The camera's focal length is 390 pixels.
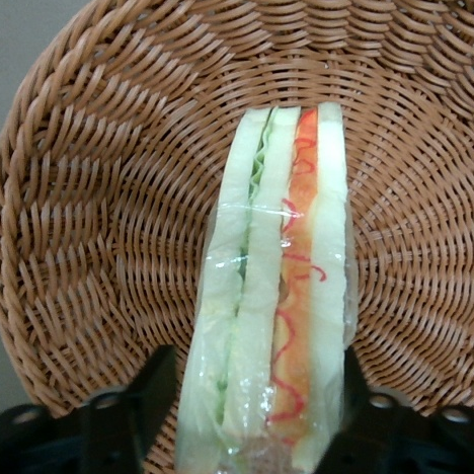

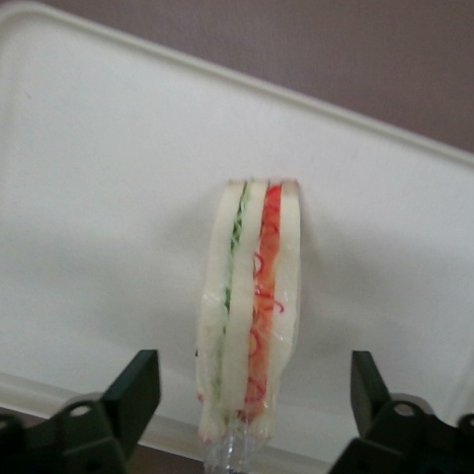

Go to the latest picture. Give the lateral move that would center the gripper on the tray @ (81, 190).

To be in line with the tray @ (81, 190), the fingertips should slide 12.1cm left.

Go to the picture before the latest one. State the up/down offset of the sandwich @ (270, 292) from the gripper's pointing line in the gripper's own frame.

The TCP, moving up or down in the tool frame to center on the sandwich @ (270, 292), needs to go 3.8cm up.

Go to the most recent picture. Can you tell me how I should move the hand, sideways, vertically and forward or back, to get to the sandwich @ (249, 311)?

Relative to the jaws and in their own frame, the sandwich @ (249, 311) is 0.7cm left, 0.6cm up and 4.3cm forward.

